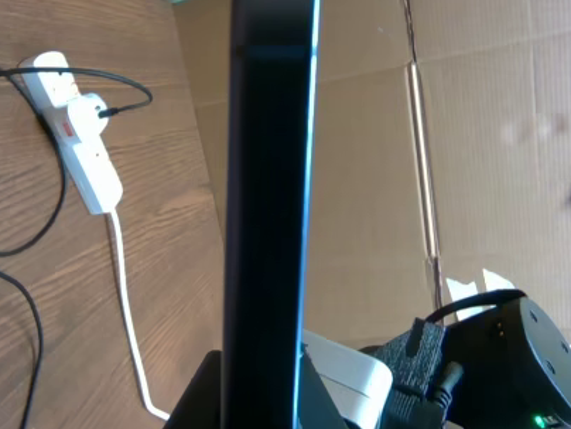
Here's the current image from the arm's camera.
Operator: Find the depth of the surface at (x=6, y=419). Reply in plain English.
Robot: It's 42.0 cm away.
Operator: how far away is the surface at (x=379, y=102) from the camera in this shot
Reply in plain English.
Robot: Somewhere near 90.6 cm.
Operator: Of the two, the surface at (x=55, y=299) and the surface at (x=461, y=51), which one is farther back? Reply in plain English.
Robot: The surface at (x=461, y=51) lies farther out.
